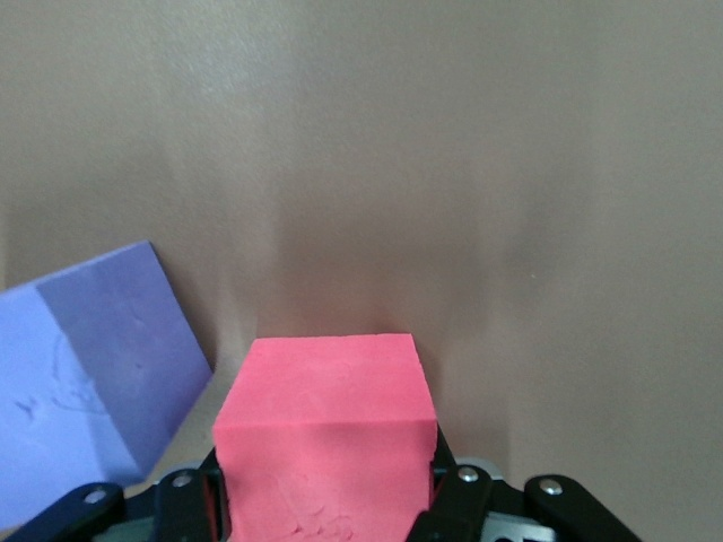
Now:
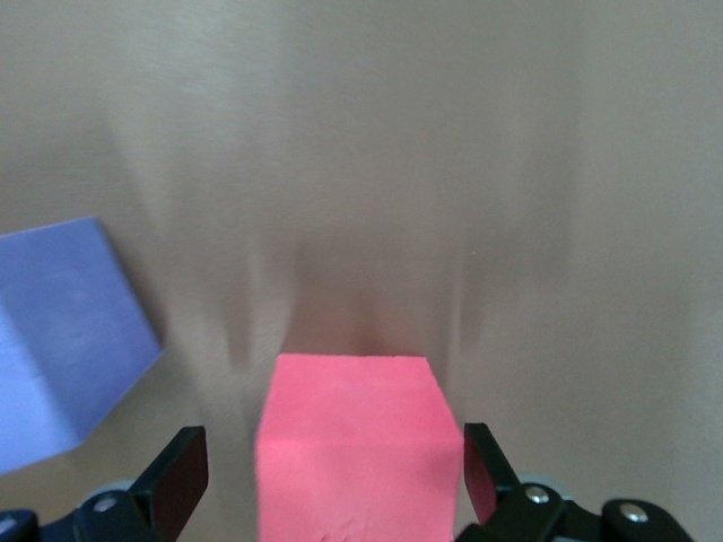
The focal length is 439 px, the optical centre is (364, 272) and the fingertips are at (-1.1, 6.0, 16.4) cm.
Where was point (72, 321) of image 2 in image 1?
[134, 352]
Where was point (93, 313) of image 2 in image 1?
[151, 341]
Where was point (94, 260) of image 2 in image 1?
[150, 286]
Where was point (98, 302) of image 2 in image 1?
[156, 329]
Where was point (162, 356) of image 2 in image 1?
[212, 378]
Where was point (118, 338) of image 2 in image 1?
[174, 364]
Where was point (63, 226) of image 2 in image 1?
[123, 253]
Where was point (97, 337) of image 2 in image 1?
[156, 365]
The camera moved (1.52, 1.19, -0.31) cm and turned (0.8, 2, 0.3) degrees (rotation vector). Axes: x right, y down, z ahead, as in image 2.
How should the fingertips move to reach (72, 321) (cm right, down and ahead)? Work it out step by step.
In image 1: (134, 352)
Lens distortion: small
Corrected for the turn = (134, 352) rotated by (-0.8, -2, -0.3) degrees = (114, 361)
Parallax in x = 114 - 72 = 42 px
Pixels from centre = 114 - 364 = -250 px
Depth = (focal length · move right - pixels from centre · move ahead) / parallax = (439 · 1.52 - (-250) · (-0.31)) / 42 = (667.28 - 77.5) / 42 = 589.78 / 42 = 14.0 cm
Right of the camera = (x - centre x) · depth / focal length = (72 - 364) · 14.0 / 439 = -9.3 cm
Down from the camera = (y - centre y) · depth / focal length = (321 - 272) · 14.0 / 439 = 1.6 cm
Offset = (right, down, depth) - fingertips = (-9.3, 1.6, 14.0) - (-1.1, 6.0, 16.4) = (-8.2, -4.4, -2.4) cm
Between the fingers? no
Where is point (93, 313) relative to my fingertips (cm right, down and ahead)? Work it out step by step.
In image 1: (151, 341)
Lens distortion: small
Corrected for the turn = (151, 341) rotated by (-0.8, -2, -0.3) degrees = (132, 350)
Parallax in x = 132 - 93 = 39 px
Pixels from centre = 132 - 364 = -232 px
Depth = (focal length · move right - pixels from centre · move ahead) / parallax = (439 · 1.52 - (-232) · (-0.31)) / 39 = (667.28 - 71.92) / 39 = 595.36 / 39 = 15.3 cm
Right of the camera ≈ -9.6 cm
Down from the camera ≈ 1.4 cm
Offset = (right, down, depth) - fingertips = (-9.6, 1.4, 15.3) - (-1.1, 6.0, 16.4) = (-8.5, -4.6, -1.1) cm
Between the fingers? no
